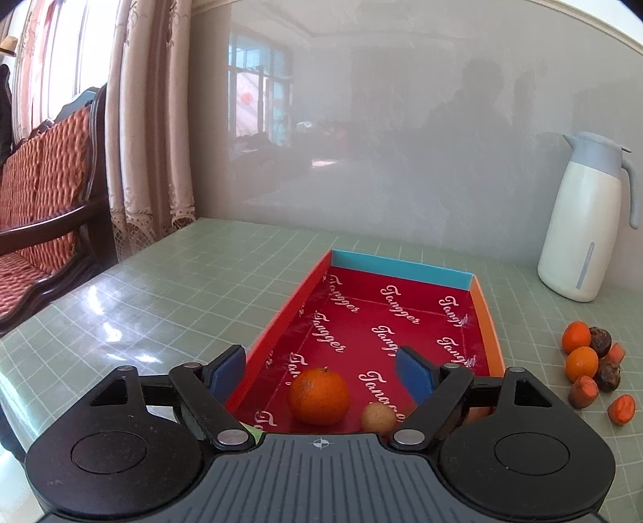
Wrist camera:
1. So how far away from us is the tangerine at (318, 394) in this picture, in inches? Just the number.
7.0
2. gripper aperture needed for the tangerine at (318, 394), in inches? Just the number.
1.6
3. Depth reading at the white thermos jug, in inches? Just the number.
13.1
